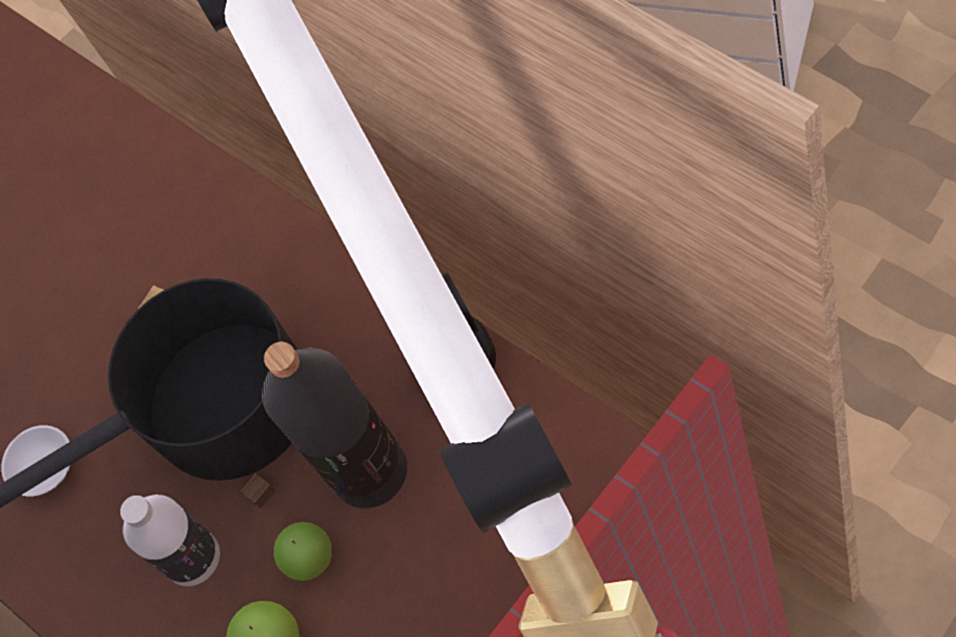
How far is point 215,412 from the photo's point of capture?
1.987 metres

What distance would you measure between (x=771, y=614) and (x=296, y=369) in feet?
2.605

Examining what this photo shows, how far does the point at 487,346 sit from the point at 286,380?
32.1cm

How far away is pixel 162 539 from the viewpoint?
1800mm

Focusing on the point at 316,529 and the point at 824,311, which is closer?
the point at 824,311

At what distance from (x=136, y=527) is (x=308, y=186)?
1054 millimetres

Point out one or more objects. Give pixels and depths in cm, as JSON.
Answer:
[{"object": "pot", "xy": [186, 386], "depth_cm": 201.0}, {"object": "bottle", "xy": [169, 538], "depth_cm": 180.4}]

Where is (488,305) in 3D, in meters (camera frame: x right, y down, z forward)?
(0.016, -0.020, 2.580)

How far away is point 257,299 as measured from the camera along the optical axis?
75.45 inches

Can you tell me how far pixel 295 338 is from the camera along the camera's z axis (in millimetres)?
2010

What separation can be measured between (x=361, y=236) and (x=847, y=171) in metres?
1.673

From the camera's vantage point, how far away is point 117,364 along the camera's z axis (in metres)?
1.927

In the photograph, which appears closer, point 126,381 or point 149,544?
point 149,544

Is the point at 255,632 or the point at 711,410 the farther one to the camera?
the point at 255,632

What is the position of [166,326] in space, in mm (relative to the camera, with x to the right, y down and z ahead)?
(-356, 10, 1987)

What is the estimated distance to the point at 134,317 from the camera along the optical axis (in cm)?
193.5

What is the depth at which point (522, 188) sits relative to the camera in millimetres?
2007

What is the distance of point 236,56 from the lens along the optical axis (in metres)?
2.387
